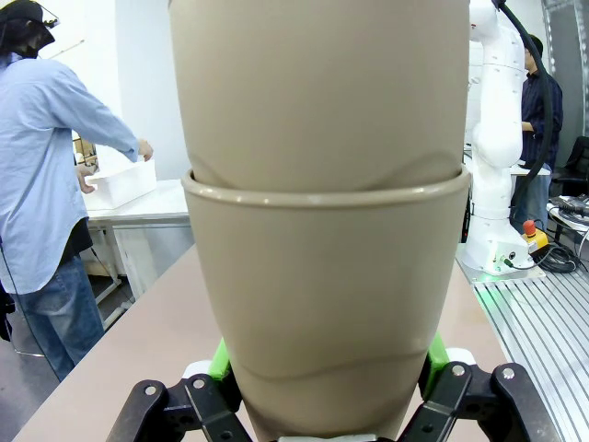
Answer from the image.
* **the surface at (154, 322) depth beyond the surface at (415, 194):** 443mm
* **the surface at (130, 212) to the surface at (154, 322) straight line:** 883mm
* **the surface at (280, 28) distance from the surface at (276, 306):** 57mm
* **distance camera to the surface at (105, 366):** 402mm
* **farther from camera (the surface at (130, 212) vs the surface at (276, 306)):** the surface at (130, 212)
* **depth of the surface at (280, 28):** 50mm
